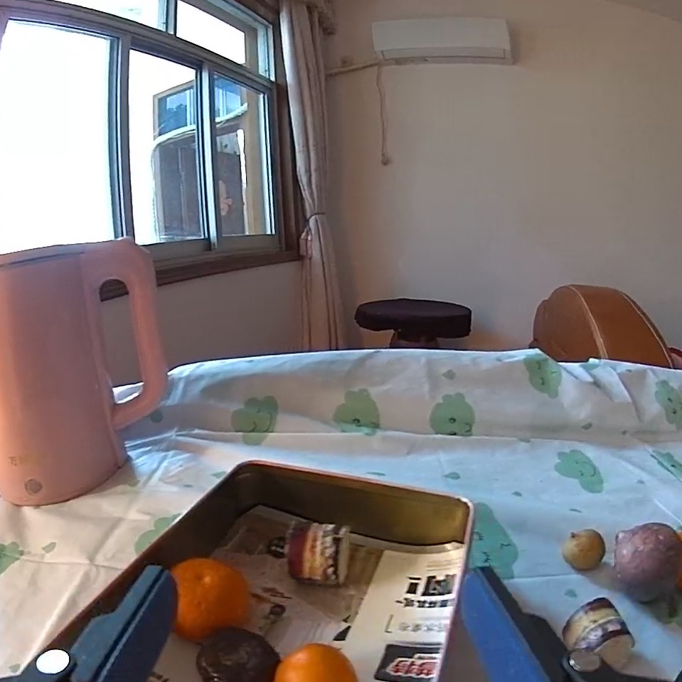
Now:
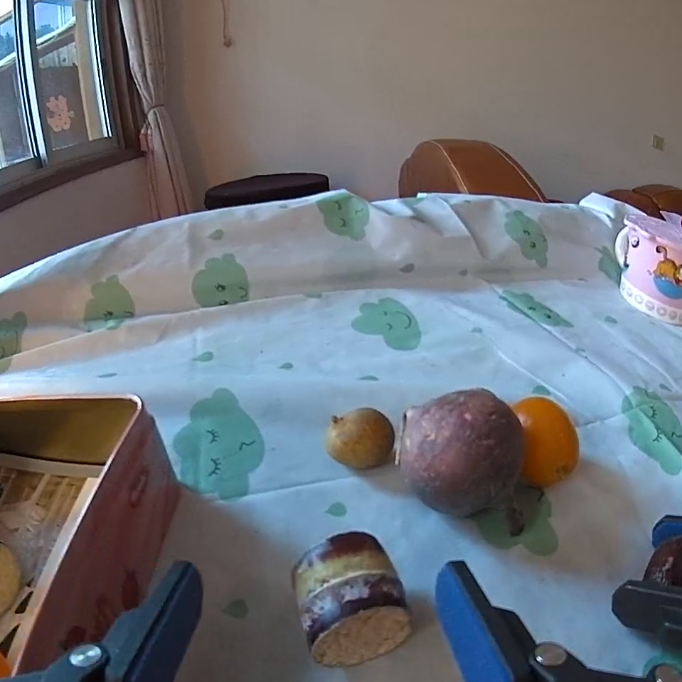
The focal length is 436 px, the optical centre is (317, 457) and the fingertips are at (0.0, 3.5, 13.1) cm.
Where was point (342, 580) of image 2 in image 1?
[606, 620]
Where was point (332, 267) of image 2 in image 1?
[536, 418]
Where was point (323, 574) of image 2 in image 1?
[593, 618]
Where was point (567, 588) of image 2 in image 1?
out of view
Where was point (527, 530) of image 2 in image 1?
[677, 614]
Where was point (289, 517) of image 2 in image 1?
[544, 595]
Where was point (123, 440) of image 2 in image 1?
[472, 528]
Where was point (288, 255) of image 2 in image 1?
[504, 403]
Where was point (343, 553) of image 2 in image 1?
[602, 608]
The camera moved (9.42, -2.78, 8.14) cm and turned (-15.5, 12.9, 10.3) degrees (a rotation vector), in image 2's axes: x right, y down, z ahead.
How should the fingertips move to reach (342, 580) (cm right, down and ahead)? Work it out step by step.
In image 1: (606, 620)
Lens distortion: too large to triangulate
Estimated depth ≈ 11.6 cm
Right of the camera = (x − centre x) × depth ÷ focal length = (342 − 317) × 11.6 ÷ 436 = 0.7 cm
Down from the camera = (y − centre y) × depth ÷ focal length = (580 − 457) × 11.6 ÷ 436 = 3.3 cm
From the fingertips = (right, down, depth) − fingertips = (0.7, 3.3, 11.6) − (0.0, 3.5, 13.1) = (0.7, -0.2, -1.5) cm
If I closed now, would that point be between the fingertips? yes
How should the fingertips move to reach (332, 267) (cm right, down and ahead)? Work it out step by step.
In image 1: (536, 418)
Lens distortion: too large to triangulate
Estimated depth ≈ 31.2 cm
Right of the camera ≈ 1.1 cm
Down from the camera ≈ -14.6 cm
From the fingertips = (right, down, depth) − fingertips = (1.1, -14.6, 31.2) − (0.0, 3.5, 13.1) = (1.1, -18.1, 18.1) cm
If I closed now, would that point be between the fingertips? no
